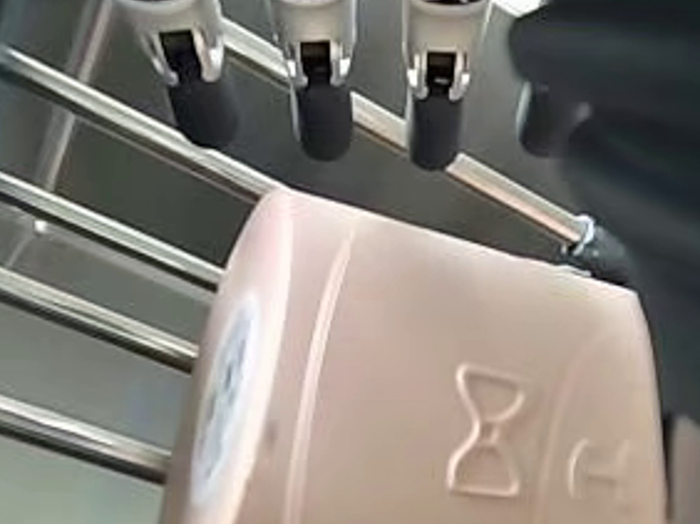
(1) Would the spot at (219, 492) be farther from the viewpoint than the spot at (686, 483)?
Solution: yes
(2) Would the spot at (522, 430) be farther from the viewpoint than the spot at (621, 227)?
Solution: yes
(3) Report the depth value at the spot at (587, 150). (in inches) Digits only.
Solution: 2.3
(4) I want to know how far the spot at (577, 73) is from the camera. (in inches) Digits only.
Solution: 2.2
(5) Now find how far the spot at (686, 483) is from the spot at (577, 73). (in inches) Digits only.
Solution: 1.4
